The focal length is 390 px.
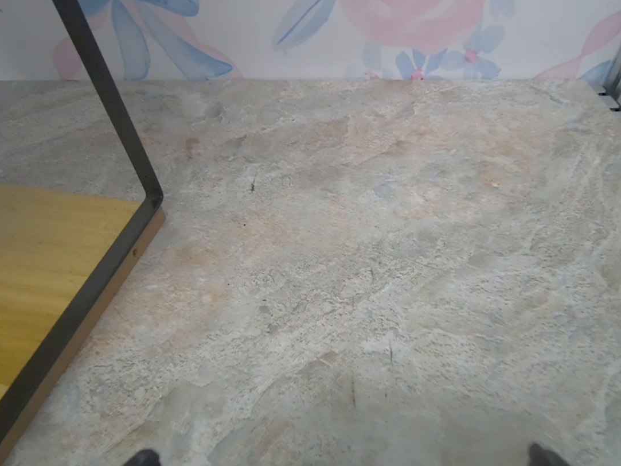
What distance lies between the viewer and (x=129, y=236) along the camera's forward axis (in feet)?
0.805

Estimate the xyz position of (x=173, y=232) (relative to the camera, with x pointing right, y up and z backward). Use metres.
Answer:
(-0.089, 0.000, -0.265)

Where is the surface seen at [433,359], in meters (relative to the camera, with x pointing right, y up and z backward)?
(0.062, -0.060, -0.189)

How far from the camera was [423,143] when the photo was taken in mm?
313

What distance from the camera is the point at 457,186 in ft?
0.901

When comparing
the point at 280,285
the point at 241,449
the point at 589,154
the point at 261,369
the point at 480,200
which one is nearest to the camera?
the point at 241,449

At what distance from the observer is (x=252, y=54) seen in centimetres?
42.2

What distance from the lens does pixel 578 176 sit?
273 millimetres

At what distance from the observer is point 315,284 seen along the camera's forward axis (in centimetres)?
22.7

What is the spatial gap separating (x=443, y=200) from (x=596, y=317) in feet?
0.374

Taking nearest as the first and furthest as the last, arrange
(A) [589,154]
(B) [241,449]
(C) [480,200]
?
(B) [241,449], (C) [480,200], (A) [589,154]

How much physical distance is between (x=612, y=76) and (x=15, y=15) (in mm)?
611

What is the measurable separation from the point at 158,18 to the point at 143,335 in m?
0.323

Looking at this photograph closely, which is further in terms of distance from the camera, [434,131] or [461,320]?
[434,131]

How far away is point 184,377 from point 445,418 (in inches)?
4.97

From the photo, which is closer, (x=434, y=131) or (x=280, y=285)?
(x=280, y=285)

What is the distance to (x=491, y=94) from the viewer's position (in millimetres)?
358

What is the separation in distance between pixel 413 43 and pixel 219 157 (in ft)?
0.768

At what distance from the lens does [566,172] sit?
27.8 cm

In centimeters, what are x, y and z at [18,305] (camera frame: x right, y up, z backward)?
(-15.4, -3.7, -21.9)

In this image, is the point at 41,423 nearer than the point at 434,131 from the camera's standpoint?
Yes

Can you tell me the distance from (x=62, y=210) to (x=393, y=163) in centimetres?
22.9

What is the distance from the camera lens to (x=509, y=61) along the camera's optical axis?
1.313 feet
